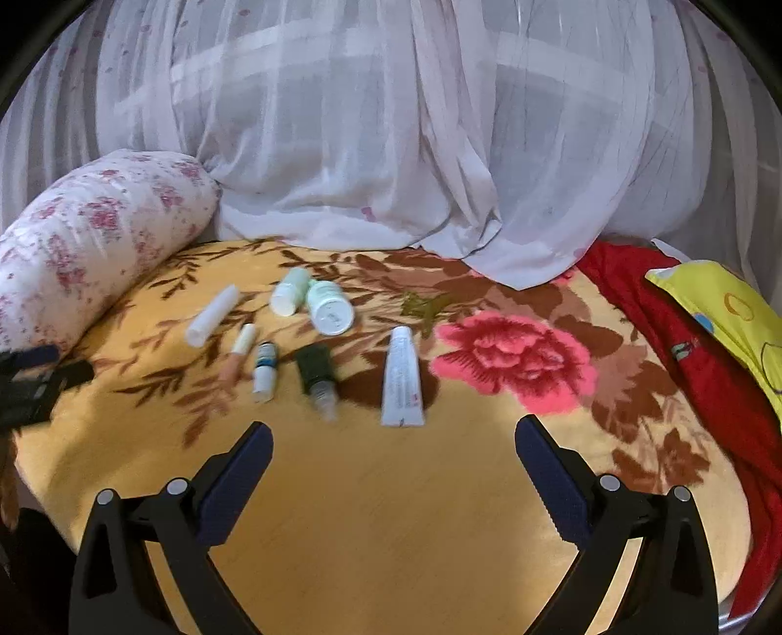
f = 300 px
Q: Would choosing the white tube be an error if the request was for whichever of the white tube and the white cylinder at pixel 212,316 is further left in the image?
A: Yes
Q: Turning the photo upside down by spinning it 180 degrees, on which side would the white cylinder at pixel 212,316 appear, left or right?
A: Right
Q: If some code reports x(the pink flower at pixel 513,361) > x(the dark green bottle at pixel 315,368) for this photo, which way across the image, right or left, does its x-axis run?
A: Right
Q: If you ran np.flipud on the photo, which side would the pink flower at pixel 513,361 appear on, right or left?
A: Right
